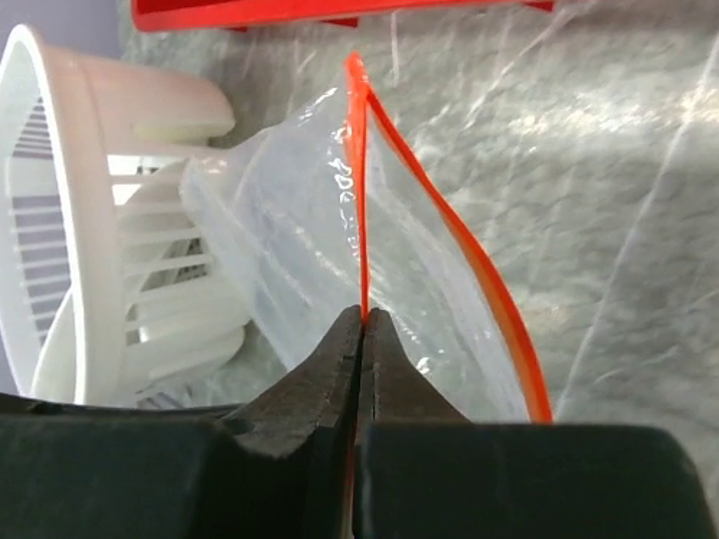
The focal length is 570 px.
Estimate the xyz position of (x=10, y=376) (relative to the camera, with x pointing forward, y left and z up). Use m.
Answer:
(0.723, 0.433, -0.133)

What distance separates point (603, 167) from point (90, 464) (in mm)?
270

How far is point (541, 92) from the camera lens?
28.1 centimetres

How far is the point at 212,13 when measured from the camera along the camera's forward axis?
14.66 inches

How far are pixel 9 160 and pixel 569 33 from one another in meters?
0.646

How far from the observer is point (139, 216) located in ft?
1.390

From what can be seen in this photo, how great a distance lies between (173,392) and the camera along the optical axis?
2.414 feet

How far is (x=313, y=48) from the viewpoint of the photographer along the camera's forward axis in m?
0.419

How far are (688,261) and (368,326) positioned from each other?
179 millimetres

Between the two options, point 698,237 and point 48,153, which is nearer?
point 698,237

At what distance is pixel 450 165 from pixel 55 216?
0.588 metres

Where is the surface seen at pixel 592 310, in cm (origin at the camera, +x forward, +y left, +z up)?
(27.7, -11.6, -2.0)

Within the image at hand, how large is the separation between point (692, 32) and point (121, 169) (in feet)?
1.227

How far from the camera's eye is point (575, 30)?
26.3 cm

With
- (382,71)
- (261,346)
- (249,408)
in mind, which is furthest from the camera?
(261,346)

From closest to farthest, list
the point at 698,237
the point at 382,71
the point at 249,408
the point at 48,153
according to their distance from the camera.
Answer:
the point at 249,408 < the point at 698,237 < the point at 382,71 < the point at 48,153

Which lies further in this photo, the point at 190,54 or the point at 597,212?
the point at 190,54

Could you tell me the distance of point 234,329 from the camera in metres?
0.522

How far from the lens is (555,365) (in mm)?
298

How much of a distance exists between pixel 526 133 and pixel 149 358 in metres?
0.339

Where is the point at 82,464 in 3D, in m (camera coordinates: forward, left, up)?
(0.034, 0.016, -0.011)

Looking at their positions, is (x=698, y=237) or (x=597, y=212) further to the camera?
(x=597, y=212)

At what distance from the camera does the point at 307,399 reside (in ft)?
0.287
